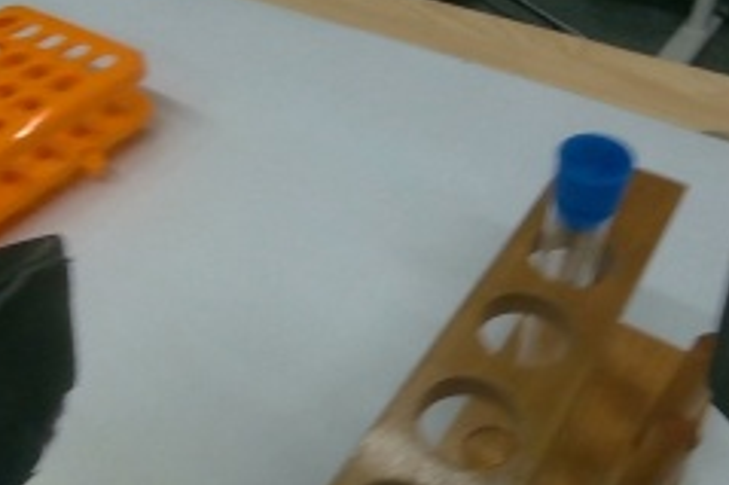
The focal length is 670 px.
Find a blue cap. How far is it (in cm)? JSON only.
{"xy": [596, 160], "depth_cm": 14.7}
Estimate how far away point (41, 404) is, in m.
0.078
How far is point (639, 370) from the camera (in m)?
0.230
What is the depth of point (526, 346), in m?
0.177
